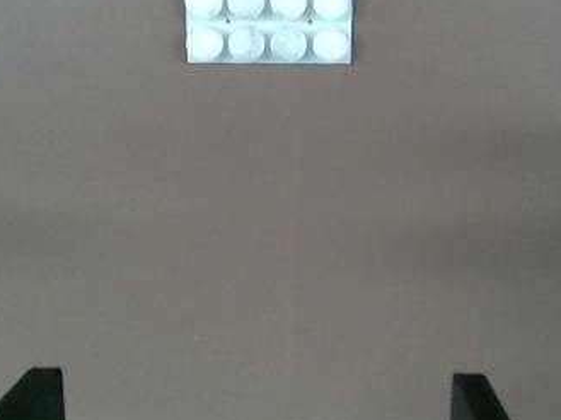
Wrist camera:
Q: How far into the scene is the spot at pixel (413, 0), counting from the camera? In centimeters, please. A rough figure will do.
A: 49 centimetres.
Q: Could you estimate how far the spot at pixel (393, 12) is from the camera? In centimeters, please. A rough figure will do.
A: 49 centimetres.
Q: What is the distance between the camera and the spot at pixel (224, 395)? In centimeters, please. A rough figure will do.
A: 60 centimetres.
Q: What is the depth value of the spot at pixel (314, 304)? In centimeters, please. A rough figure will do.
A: 57 centimetres.
